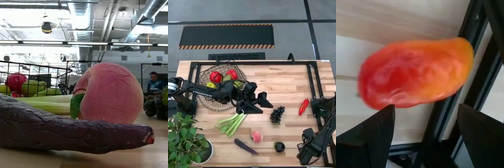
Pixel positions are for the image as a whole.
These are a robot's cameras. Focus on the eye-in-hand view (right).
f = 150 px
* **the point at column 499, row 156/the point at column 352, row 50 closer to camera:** the point at column 499, row 156
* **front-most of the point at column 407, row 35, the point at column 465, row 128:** the point at column 465, row 128
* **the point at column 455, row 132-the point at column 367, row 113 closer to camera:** the point at column 367, row 113
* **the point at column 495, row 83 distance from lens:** 28 centimeters
